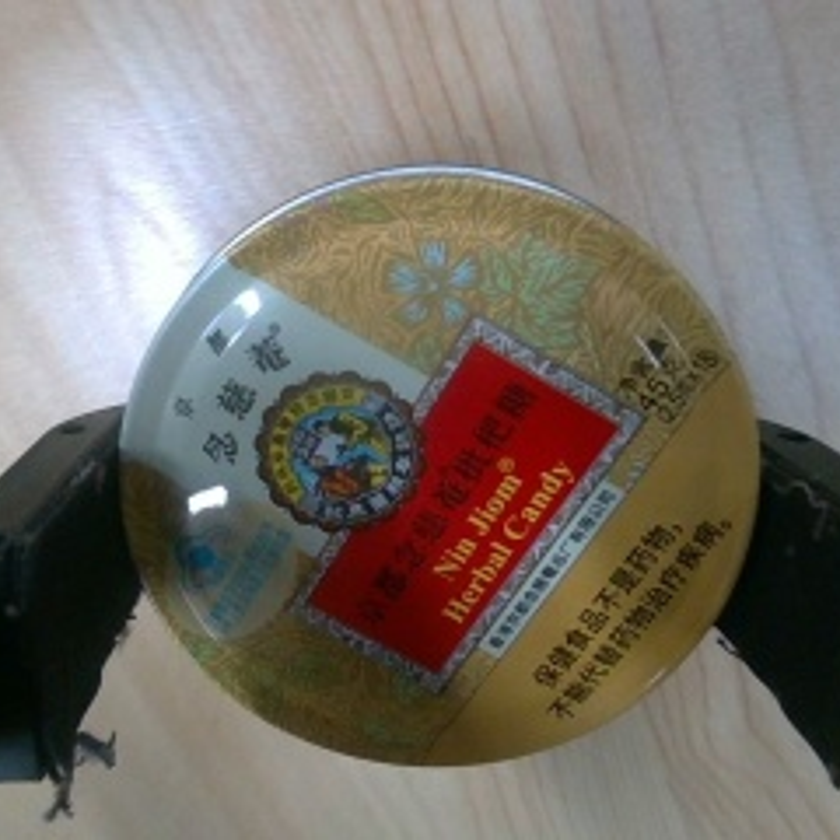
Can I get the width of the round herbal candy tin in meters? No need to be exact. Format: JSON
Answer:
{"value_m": 0.07}
